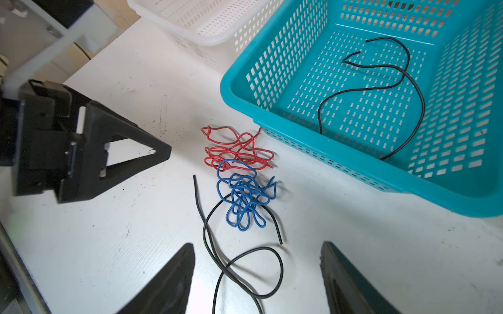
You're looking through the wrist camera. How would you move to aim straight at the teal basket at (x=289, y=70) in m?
0.054 m to the right and 0.073 m up, then it's aligned.
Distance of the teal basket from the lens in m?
0.299 m from the camera.
